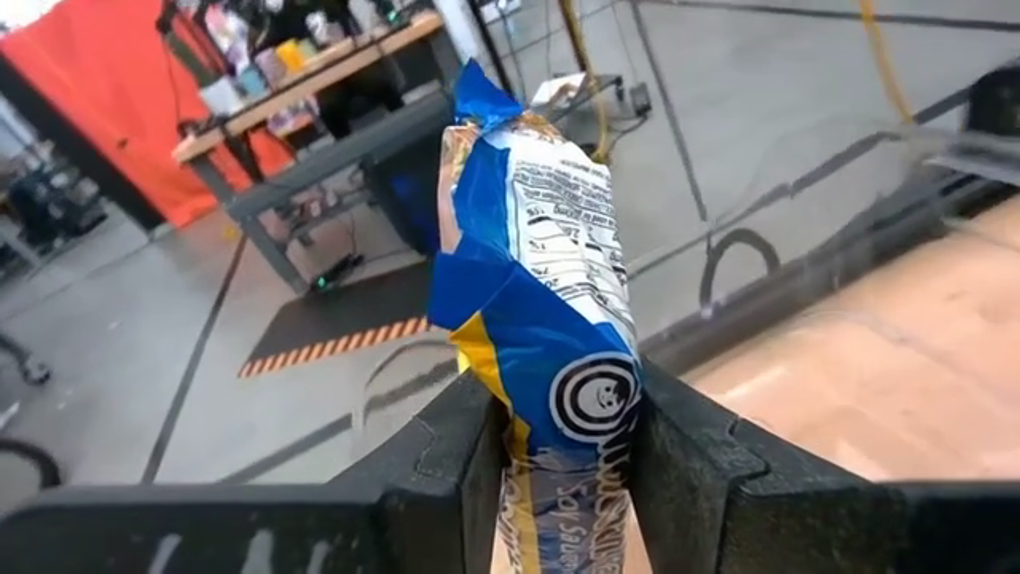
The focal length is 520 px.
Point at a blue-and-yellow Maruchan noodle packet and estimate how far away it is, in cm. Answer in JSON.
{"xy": [529, 284], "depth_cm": 8.1}
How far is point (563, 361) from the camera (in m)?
0.08
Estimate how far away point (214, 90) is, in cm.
205.9
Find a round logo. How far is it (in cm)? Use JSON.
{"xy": [593, 397], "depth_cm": 8.3}
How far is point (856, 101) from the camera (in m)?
1.98
